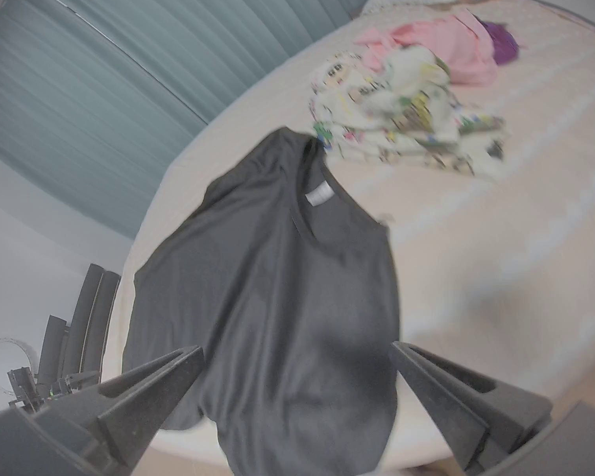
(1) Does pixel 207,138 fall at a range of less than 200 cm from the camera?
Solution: Yes.
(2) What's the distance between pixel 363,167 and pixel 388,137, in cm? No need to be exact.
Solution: 5 cm.
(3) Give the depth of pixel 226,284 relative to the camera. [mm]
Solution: 247 mm.
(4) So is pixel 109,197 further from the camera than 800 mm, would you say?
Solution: Yes.
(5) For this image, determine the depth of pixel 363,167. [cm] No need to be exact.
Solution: 23 cm.
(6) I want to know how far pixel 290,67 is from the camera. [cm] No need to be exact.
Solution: 76 cm.
